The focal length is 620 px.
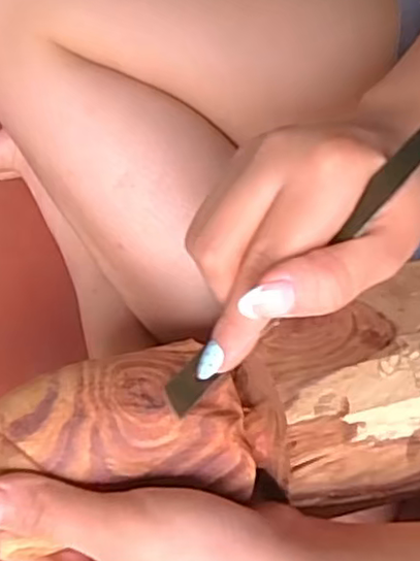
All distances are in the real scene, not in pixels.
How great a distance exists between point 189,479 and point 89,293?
0.18m

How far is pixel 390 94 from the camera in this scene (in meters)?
0.28

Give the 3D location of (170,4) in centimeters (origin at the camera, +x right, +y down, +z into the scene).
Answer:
(-2.2, -15.6, 33.3)

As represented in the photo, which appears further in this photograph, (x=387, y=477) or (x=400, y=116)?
(x=387, y=477)

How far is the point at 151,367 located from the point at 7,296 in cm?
23.6

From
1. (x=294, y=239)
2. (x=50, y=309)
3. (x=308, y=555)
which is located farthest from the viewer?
(x=50, y=309)

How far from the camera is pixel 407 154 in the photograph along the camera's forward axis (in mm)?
216

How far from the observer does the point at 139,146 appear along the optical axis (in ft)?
1.07

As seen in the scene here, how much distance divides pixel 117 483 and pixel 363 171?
0.15 meters

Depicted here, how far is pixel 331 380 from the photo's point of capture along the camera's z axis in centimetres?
26.6

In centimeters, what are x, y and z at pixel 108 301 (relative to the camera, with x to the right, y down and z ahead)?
(-6.4, 1.2, 40.1)

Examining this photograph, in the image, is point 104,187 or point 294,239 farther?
point 104,187

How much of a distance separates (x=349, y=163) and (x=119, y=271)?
0.20m

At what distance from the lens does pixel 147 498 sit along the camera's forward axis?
24.8 cm

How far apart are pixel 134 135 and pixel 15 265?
19.9cm

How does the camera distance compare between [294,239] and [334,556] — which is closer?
[294,239]

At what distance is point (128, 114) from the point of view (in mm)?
328

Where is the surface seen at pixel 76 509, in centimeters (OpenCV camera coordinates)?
(-4.9, 8.1, 24.2)

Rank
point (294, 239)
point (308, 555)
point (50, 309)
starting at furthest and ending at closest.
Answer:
point (50, 309) → point (308, 555) → point (294, 239)

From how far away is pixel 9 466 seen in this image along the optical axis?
0.830 ft

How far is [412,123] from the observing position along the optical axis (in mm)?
255

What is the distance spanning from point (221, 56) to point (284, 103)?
1.80 inches

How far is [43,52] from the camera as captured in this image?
325mm
